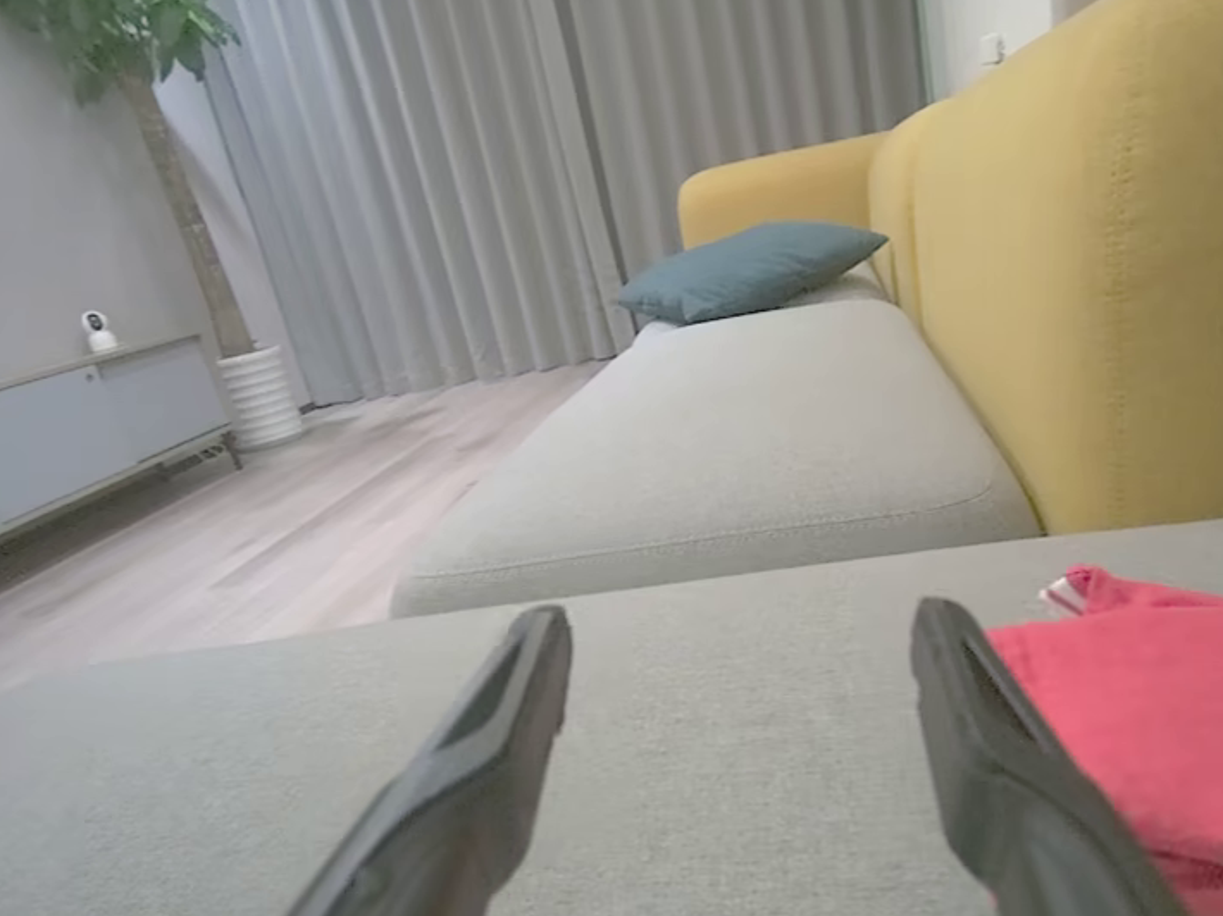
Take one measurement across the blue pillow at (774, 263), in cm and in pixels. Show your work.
Real span ≈ 53.0 cm
Edge pixels: (635, 311), (870, 231)
Span in the image = √((870 − 635)² + (311 − 231)²) = 248 px
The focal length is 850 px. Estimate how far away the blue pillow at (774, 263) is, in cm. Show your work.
Distance = focal length × real span / span in the image = 850 × 53.0 / 248 = 181.7 cm
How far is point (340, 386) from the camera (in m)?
4.109
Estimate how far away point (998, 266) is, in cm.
77.7
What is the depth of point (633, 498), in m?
0.733
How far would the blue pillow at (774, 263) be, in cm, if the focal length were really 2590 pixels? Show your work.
Distance = focal length × real span / span in the image = 2590 × 53.0 / 248 = 553.5 cm
